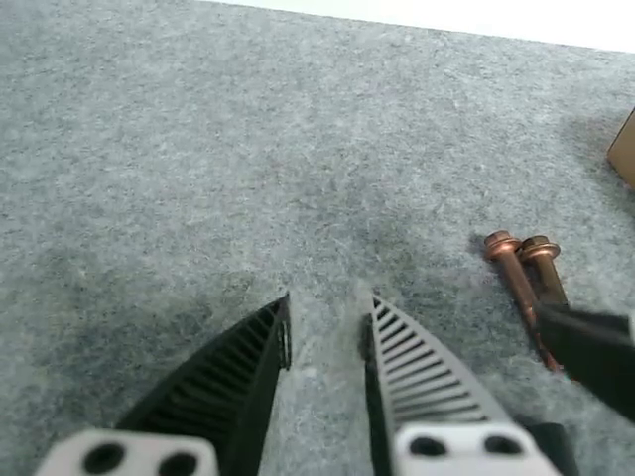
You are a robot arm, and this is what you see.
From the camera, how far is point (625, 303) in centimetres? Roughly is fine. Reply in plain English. Roughly 23 centimeters from the viewpoint.
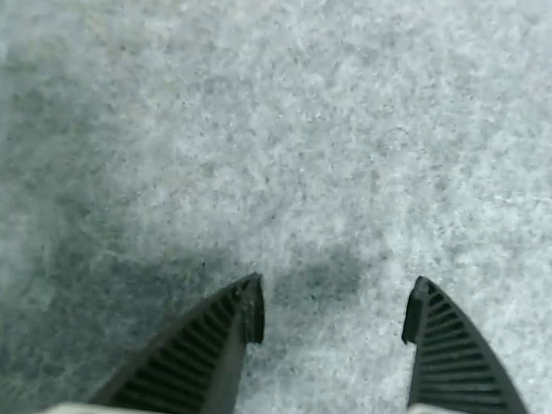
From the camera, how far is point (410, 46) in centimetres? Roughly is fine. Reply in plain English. Roughly 16 centimeters from the viewpoint.
